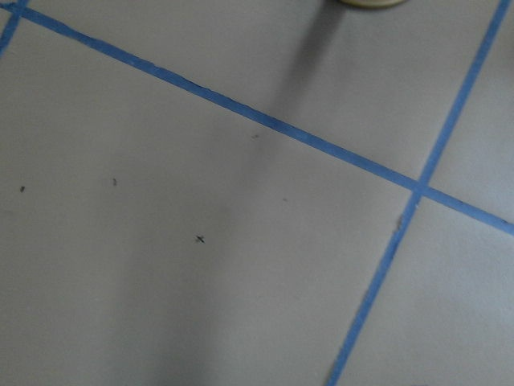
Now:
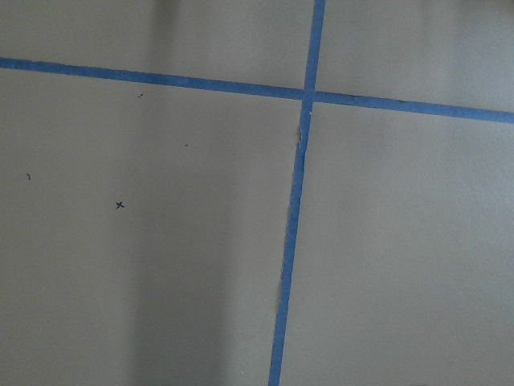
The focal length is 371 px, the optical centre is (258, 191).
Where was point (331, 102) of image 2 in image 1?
[439, 202]
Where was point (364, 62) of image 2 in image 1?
[482, 173]
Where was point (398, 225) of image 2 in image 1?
[464, 338]
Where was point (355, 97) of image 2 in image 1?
[463, 204]
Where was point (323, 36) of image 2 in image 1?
[451, 135]
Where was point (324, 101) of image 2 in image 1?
[432, 199]
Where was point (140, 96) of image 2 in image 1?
[255, 136]
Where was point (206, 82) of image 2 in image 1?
[324, 143]
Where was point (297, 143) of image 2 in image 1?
[394, 231]
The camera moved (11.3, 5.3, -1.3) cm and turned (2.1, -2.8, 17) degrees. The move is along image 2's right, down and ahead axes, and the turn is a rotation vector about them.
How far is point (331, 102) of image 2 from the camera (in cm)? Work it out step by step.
In image 1: (439, 202)
Lens distortion: small
With the camera's turn undone = (439, 202) rotated by (-2.1, 2.8, -17) degrees = (459, 158)
Parallax in x = 459 − 331 = 128 px
Pixels from centre = 459 − 258 = 201 px
Depth = (focal length × move right − pixels from centre × move ahead) ÷ parallax = (371 × 11.3 − 201 × (-1.3)) ÷ 128 = (4192.3 − (-261.3)) ÷ 128 = 4453.6 ÷ 128 = 34.8 cm
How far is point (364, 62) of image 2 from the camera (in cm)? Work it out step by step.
In image 1: (482, 173)
Lens distortion: small
With the camera's turn undone = (482, 173) rotated by (-2.1, 2.8, -17) degrees = (493, 117)
Parallax in x = 493 − 364 = 129 px
Pixels from centre = 493 − 258 = 235 px
Depth = (focal length × move right − pixels from centre × move ahead) ÷ parallax = (371 × 11.3 − 235 × (-1.3)) ÷ 129 = (4192.3 − (-305.5)) ÷ 129 = 4497.8 ÷ 129 = 34.9 cm
